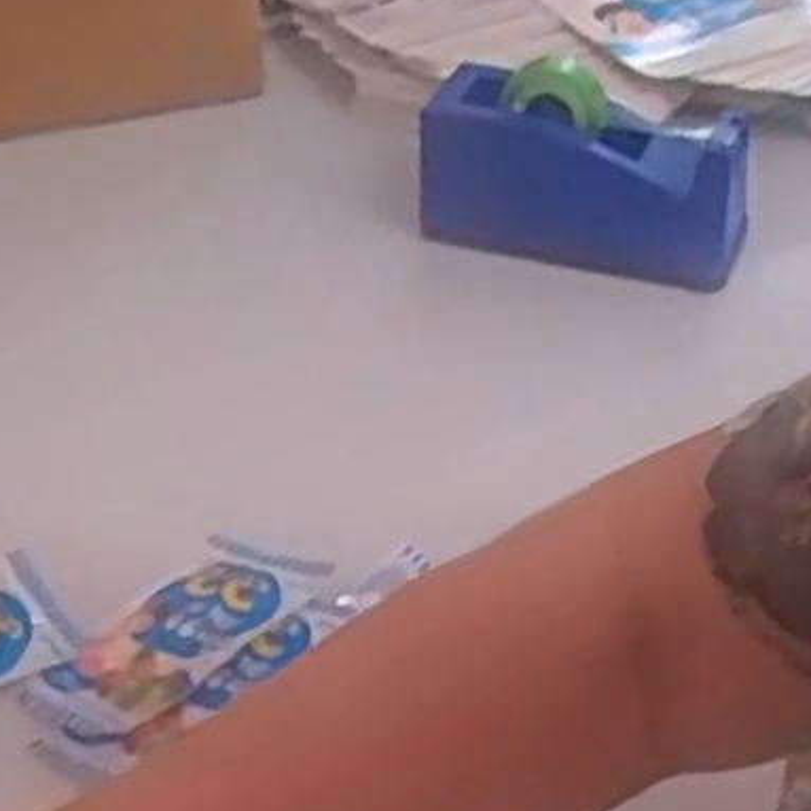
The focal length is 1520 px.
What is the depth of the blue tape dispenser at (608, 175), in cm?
70.9
